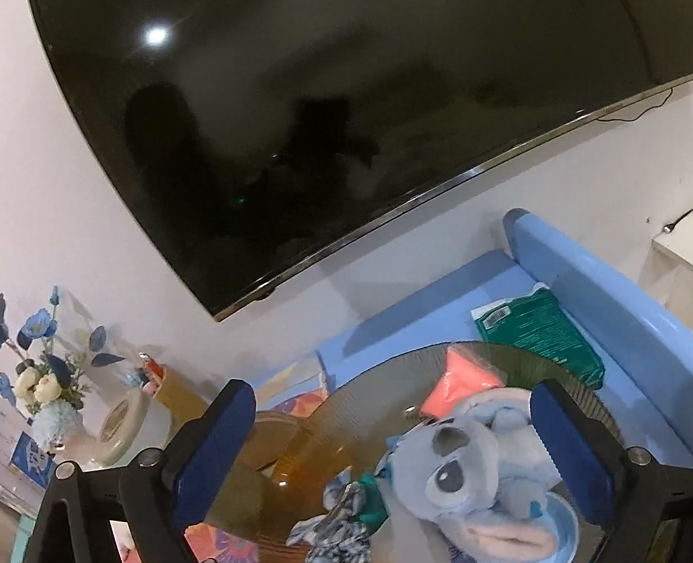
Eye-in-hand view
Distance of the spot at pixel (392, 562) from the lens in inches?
7
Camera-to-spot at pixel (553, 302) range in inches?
13
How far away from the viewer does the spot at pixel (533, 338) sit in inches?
12
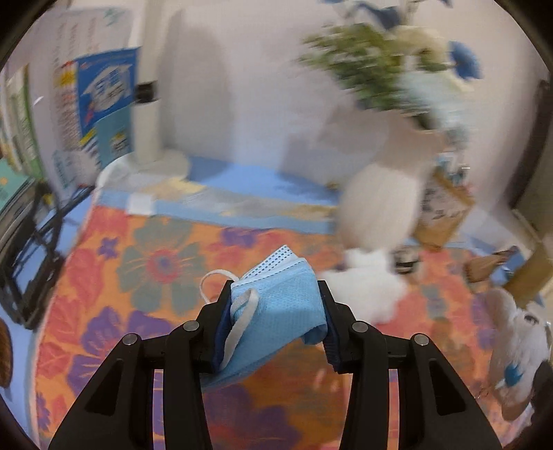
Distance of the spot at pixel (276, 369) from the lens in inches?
6
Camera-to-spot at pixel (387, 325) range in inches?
7
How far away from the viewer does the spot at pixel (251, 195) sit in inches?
12
